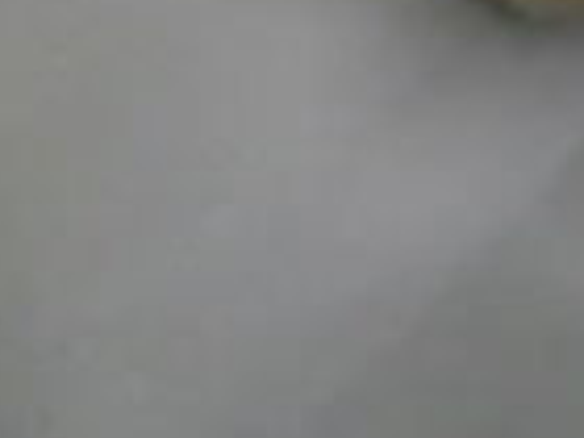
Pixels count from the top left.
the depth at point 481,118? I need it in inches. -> 4.7
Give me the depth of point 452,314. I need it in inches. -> 4.3
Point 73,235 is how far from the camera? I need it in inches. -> 4.1
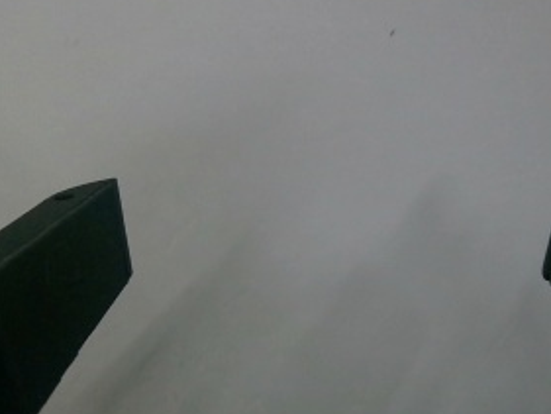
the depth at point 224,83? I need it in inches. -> 6.6
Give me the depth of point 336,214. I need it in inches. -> 5.4
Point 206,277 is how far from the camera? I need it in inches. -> 5.1
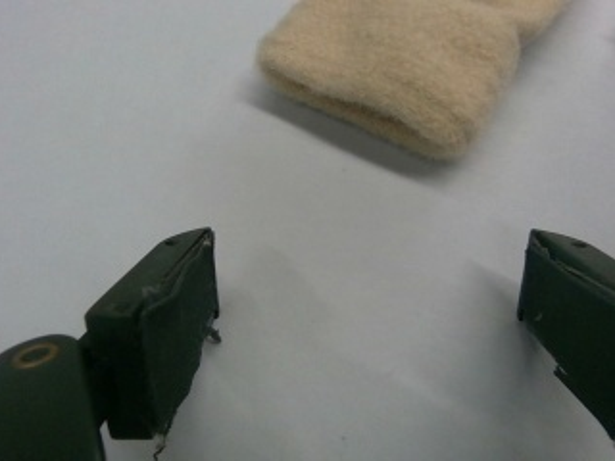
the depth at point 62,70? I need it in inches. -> 6.0
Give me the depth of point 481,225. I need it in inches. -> 4.6
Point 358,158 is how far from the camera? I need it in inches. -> 5.1
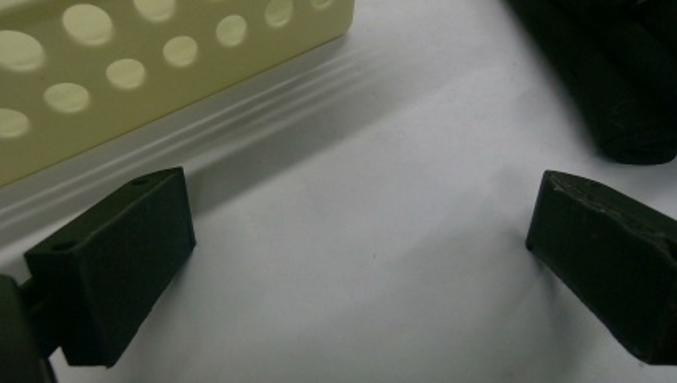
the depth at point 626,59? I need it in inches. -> 4.2
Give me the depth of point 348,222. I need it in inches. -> 3.8
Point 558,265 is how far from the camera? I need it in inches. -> 3.0
